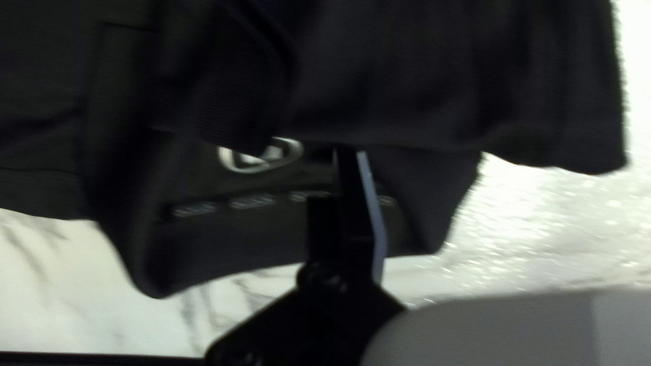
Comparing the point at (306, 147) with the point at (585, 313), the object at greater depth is the point at (306, 147).
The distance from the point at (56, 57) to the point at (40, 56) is 0.7 centimetres.
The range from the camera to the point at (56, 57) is 23.7 centimetres.
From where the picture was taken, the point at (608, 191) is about 30.8 centimetres away.
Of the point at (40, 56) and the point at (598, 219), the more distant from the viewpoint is the point at (598, 219).
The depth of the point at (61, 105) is 25.1 centimetres.
